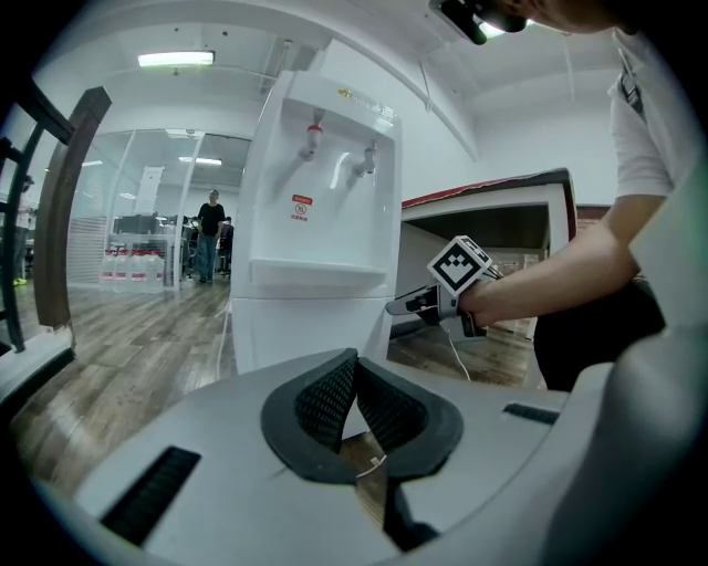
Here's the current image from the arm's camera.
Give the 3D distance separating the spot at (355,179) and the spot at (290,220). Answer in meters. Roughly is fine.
about 0.16 m
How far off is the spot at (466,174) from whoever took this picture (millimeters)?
about 1572 mm
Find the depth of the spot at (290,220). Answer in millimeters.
about 260 mm
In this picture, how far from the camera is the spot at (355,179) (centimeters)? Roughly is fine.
about 31 cm
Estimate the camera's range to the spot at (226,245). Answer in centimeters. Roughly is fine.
about 324 cm
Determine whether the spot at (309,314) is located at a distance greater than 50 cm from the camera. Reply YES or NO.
NO
